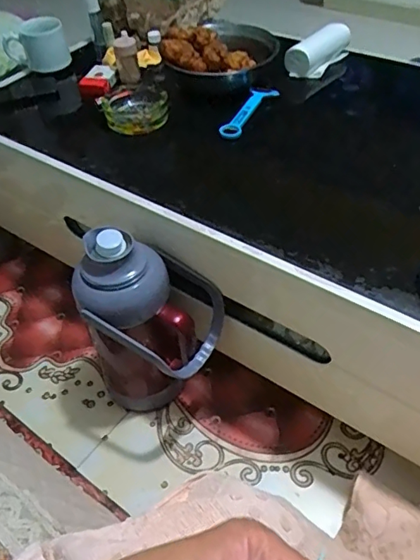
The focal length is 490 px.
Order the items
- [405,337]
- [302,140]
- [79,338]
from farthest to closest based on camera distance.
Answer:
[79,338] → [302,140] → [405,337]

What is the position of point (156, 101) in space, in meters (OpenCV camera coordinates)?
(-0.105, -0.349, 0.966)

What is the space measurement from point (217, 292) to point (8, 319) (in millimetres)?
560

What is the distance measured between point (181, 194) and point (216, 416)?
0.456 meters

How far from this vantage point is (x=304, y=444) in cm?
90.2

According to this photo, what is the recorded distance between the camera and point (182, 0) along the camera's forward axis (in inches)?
44.10

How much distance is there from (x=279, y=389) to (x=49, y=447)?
0.458 metres

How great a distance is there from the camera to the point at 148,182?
1067 mm

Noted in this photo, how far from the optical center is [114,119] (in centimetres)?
94.7

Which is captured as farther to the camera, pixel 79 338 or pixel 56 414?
pixel 79 338

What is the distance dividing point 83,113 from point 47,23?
0.712 ft

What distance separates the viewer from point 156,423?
0.936 m

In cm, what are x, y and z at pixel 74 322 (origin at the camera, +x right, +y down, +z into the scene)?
(-30.8, 9.6, 111.0)

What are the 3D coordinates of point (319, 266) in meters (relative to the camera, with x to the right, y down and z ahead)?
(0.156, -0.019, 0.699)

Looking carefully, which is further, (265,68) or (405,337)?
(265,68)

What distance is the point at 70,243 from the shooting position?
4.568 ft

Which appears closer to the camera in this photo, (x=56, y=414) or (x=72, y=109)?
(x=56, y=414)

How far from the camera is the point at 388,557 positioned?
2.369 ft

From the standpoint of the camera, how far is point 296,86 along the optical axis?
3.534 feet

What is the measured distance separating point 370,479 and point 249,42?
919 millimetres

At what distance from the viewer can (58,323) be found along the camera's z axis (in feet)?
3.662

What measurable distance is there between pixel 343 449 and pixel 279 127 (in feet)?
2.017

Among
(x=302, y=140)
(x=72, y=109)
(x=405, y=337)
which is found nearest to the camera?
(x=405, y=337)
